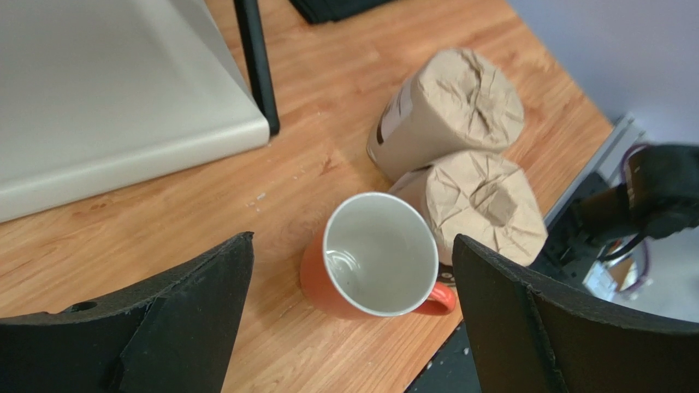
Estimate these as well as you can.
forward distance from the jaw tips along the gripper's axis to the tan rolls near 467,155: 4.8 inches
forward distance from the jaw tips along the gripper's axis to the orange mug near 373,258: 2.9 inches
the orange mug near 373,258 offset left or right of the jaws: 0.6 inches to the right
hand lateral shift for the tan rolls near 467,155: 3.4 inches to the right
